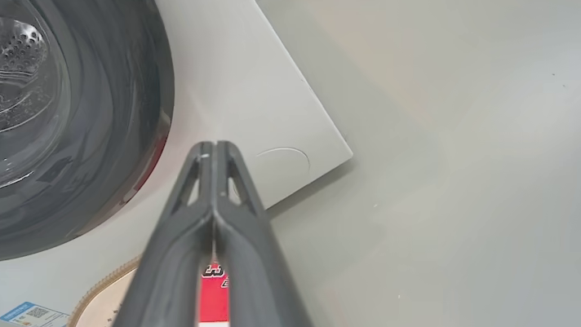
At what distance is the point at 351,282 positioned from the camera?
1.727ft

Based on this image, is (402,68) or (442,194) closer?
(442,194)

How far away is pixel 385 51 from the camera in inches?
28.74

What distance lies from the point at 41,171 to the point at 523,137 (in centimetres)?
57.3

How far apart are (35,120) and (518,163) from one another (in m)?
0.56

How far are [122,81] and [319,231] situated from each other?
0.34 meters

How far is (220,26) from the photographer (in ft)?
1.29

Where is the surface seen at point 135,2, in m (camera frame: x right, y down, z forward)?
(-0.132, -0.138, 0.322)

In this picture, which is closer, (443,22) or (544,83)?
(544,83)

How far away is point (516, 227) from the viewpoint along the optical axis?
482mm

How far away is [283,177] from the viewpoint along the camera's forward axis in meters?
0.57

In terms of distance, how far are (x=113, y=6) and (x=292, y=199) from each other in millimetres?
400

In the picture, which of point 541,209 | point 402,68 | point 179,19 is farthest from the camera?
point 402,68

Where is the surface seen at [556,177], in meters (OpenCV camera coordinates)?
(0.294, 0.015, 0.494)

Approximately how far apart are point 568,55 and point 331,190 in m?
0.35

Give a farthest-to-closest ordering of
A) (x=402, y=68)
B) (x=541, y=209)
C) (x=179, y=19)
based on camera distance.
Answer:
(x=402, y=68) > (x=541, y=209) > (x=179, y=19)

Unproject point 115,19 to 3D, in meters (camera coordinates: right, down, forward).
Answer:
(-0.153, -0.127, 0.330)

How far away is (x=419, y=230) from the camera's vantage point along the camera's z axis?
527mm

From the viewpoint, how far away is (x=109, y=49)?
0.35 meters

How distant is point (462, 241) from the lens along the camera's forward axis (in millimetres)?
498

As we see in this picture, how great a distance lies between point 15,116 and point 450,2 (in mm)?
698

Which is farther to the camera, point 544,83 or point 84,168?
point 544,83

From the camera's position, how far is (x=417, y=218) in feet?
1.76
